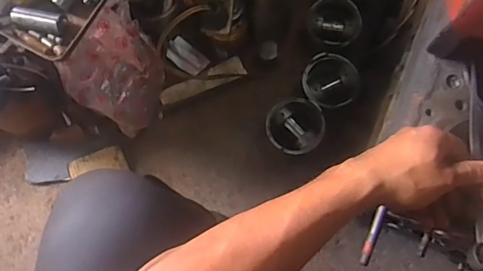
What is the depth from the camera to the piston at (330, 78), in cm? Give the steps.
Edge pixels: (300, 81), (360, 81)
True span parallel to the image plane: about 10.3 cm
Span in pixels = 360 - 300 = 60 px
Focal length: about 460 px
Depth = focal length * true span / span in pixels = 460 * 10.3 / 60 = 79.0 cm
